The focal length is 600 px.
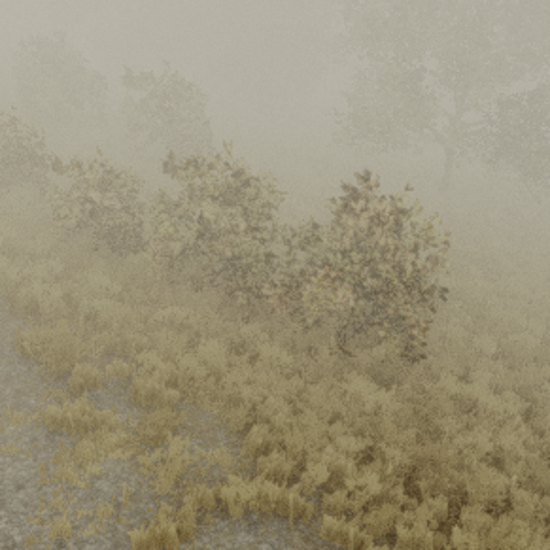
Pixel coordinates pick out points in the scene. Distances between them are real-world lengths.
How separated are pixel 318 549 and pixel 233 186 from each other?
23.9 feet

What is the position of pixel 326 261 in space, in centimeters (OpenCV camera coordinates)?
(97, -21, 1073)

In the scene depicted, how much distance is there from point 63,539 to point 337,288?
5416mm

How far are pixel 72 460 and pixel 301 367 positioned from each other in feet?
12.3

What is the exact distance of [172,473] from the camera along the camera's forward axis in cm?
664

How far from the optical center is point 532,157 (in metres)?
23.5

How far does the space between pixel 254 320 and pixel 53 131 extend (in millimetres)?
16125

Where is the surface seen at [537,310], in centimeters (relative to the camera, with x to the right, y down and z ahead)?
(633, 87, 1365)

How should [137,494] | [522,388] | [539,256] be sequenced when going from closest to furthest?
[137,494] < [522,388] < [539,256]

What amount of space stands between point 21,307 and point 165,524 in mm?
5714

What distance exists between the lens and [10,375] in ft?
28.6

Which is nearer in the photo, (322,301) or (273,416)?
(273,416)

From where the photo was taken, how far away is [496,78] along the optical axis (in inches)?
947

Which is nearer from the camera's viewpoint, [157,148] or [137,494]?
[137,494]

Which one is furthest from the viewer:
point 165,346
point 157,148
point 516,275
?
point 157,148

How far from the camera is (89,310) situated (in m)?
10.9

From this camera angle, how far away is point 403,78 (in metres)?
23.2

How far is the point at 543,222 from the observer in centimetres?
2411

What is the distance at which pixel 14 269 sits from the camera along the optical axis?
11.1 meters

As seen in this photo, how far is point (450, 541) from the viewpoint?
240 inches

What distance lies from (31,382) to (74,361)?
0.59m

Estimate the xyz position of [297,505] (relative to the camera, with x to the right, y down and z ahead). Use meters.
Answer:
(0.28, 2.55, 6.55)

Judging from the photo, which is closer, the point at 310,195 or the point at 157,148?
the point at 310,195
